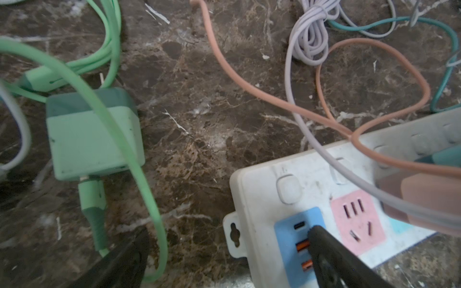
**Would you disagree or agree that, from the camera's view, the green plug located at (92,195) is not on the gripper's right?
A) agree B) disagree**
A

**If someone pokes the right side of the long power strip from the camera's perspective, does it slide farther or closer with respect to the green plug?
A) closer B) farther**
A

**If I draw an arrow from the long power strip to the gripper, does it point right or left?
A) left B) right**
A

